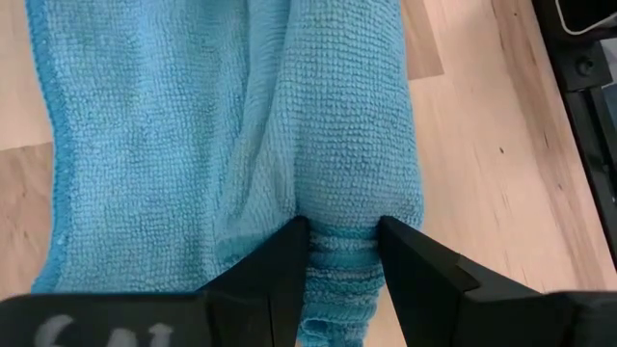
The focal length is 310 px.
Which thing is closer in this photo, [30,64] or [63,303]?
[63,303]

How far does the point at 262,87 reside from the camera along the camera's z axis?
0.11 m

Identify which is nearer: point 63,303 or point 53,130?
point 63,303

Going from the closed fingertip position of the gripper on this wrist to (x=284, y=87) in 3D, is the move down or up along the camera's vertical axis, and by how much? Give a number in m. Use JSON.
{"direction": "up", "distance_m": 0.047}

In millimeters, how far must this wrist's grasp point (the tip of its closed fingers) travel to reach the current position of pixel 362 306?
26

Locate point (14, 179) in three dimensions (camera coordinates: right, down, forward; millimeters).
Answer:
(-97, 1, 101)

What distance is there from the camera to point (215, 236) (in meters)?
0.10

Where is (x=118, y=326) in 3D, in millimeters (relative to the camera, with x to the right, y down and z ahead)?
(-22, 17, 36)

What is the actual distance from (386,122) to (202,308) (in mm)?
82

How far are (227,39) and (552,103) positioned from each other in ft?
0.46

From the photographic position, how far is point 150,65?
0.11 meters

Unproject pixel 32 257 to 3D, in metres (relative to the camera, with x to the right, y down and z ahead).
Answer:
(-0.091, 0.026, 0.100)

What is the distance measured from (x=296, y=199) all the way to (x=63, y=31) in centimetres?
9.5

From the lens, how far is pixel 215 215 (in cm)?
10.6

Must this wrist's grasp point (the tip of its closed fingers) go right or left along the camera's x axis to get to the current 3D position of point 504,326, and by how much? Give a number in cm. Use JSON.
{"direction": "right", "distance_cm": 1.8}

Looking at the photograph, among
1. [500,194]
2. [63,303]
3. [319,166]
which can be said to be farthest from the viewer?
[500,194]

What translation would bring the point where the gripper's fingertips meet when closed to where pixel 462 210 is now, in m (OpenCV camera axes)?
(0.050, -0.006, 0.015)

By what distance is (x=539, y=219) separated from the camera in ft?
0.43

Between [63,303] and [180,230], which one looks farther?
[180,230]

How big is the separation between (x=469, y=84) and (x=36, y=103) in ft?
0.53

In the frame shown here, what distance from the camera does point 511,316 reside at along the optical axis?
0.04 m

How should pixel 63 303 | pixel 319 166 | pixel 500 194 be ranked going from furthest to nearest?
pixel 500 194 > pixel 319 166 > pixel 63 303

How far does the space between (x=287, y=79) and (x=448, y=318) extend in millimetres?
77

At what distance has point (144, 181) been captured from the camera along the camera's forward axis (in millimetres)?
105

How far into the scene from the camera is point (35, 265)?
10.0 centimetres

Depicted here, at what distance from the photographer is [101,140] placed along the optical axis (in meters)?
0.10

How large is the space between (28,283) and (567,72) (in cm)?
22.3
